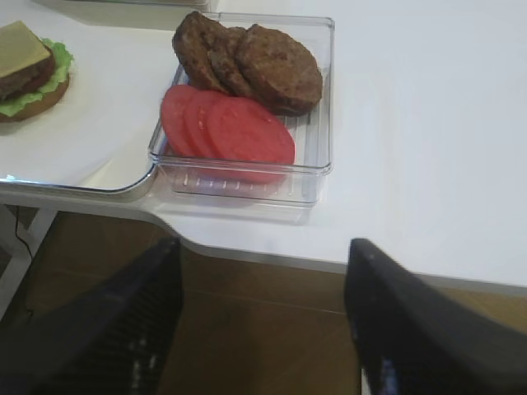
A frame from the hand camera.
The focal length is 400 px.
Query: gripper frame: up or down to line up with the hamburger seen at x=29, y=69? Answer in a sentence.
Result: It's up in the gripper's frame.
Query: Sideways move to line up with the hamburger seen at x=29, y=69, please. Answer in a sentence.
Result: It's 20.6 centimetres to the left.
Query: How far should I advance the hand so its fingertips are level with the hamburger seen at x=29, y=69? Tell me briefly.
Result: 26.6 centimetres along the approach axis.
